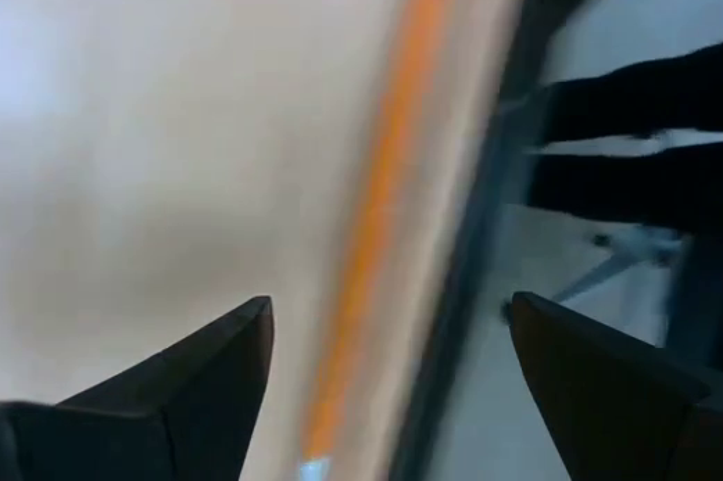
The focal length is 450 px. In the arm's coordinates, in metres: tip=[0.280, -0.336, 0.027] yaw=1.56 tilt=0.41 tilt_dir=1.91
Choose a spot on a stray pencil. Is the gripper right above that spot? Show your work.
Stray pencil: at (371, 244)
Going straight down, the gripper lands at: (350, 284)
Offset right in the image ≈ 0.006 m
Offset up in the image ≈ 0.011 m
Image right, in the arm's axes = (cos(yaw), sin(yaw)) = (cos(1.56), sin(1.56)) = (0.011, 1.000)
Image up, in the arm's axes = (-sin(yaw), cos(yaw)) = (-1.000, 0.011)
Move = offset right * image right + offset up * image up = 0.006 * (0.011, 1.000) + 0.011 * (-1.000, 0.011) = (-0.011, 0.006) m
New position = tip + move = (0.280, -0.336) + (-0.011, 0.006) = (0.269, -0.330) m
Length of the move = sqrt((-0.011)^2 + 0.006^2) = 0.013 m
Lined up (within 0.02 m)? 0.013 < 0.02, so yes
